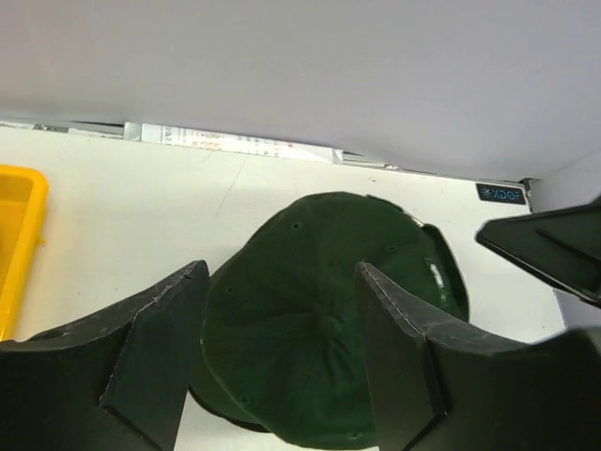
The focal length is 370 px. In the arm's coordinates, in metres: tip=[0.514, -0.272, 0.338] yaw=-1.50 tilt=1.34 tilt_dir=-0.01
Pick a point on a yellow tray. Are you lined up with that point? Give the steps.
Yellow tray: at (23, 187)
Going straight down, the gripper lands at: (234, 315)
Error right in the image ≈ -0.201 m
Error up in the image ≈ 0.151 m
Image right, in the arm's axes = (cos(yaw), sin(yaw)) = (cos(-1.50), sin(-1.50)) = (0.071, -0.997)
Image up, in the arm's axes = (-sin(yaw), cos(yaw)) = (0.997, 0.071)
Move = error right × image right + error up × image up = -0.201 × (0.071, -0.997) + 0.151 × (0.997, 0.071) = (0.136, 0.211) m
Goal = tip + move = (0.514, -0.272) + (0.136, 0.211) = (0.650, -0.061) m
Length of the move = √(0.136² + 0.211²) = 0.251 m
Lined up (within 0.02 m)? 0.251 ≥ 0.02, so no
